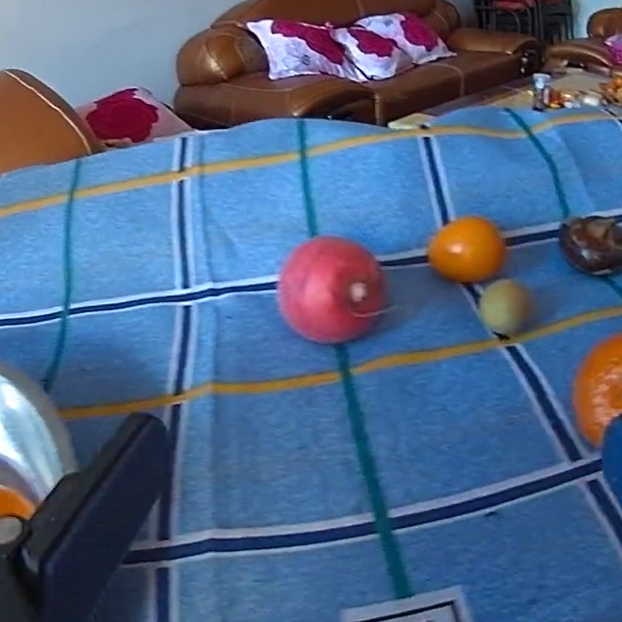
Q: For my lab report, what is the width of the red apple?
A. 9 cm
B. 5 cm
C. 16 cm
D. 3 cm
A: B
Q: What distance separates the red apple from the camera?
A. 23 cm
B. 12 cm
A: A
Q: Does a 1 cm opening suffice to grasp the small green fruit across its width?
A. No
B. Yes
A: A
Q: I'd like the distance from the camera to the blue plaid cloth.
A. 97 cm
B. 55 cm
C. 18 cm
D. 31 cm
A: C
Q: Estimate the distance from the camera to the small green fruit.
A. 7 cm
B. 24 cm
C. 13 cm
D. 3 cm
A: B
